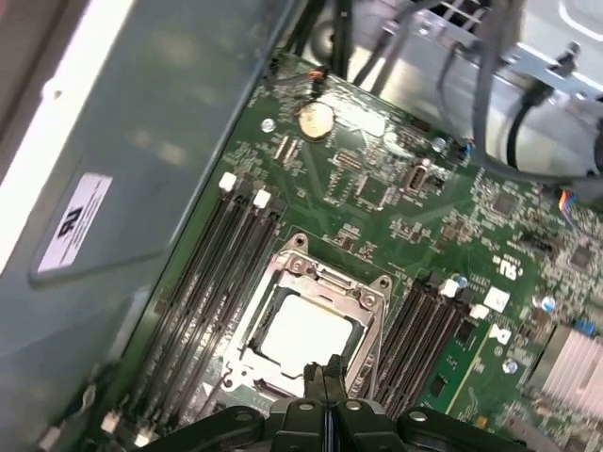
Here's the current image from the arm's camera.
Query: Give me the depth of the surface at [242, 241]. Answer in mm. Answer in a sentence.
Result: Relative to the camera, the surface at [242, 241] sits at a depth of 217 millimeters.
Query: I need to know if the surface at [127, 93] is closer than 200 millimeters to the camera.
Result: Yes.
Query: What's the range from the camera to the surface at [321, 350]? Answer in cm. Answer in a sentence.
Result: The depth of the surface at [321, 350] is 21.5 centimeters.
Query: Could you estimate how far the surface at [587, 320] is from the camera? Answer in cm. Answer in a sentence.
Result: The surface at [587, 320] lies at roughly 22.8 centimeters from the camera.
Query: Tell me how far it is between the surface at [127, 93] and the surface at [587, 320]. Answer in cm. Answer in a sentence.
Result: distance from the surface at [127, 93] to the surface at [587, 320] is roughly 27.5 centimeters
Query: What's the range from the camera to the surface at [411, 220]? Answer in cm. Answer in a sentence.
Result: In camera coordinates, the surface at [411, 220] has a depth of 22.3 centimeters.
